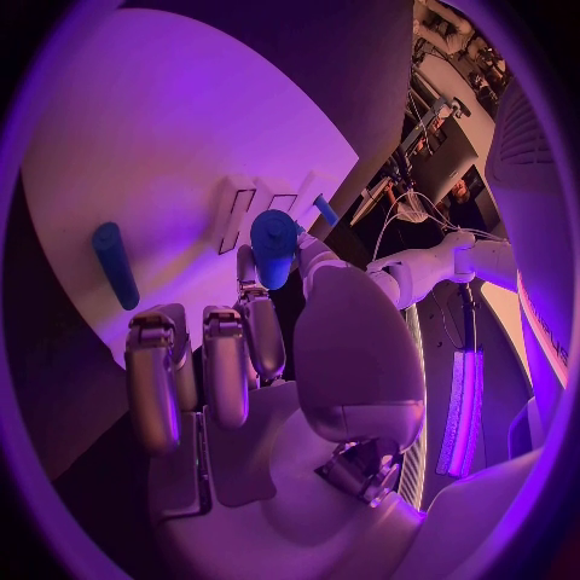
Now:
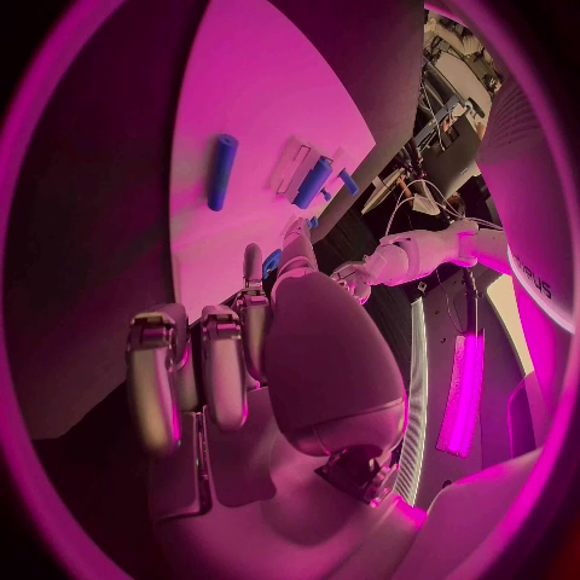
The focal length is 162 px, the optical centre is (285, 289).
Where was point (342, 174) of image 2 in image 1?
[318, 202]
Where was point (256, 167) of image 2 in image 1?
[181, 233]
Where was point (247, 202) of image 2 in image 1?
[185, 270]
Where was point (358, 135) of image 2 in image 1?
[334, 154]
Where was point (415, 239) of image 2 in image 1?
[406, 262]
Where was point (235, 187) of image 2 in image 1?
[158, 265]
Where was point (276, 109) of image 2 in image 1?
[179, 154]
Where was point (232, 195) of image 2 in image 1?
[159, 272]
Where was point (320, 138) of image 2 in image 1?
[276, 168]
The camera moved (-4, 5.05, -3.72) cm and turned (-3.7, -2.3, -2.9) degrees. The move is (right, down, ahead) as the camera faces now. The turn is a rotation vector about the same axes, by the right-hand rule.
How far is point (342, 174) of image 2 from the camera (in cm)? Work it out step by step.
Match in image 1: (318, 202)
Lens distortion: too large to triangulate
Depth by eye ≈ 25.8 cm
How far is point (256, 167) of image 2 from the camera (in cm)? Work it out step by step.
Match in image 1: (181, 233)
Lens distortion: too large to triangulate
Depth by eye ≈ 13.4 cm
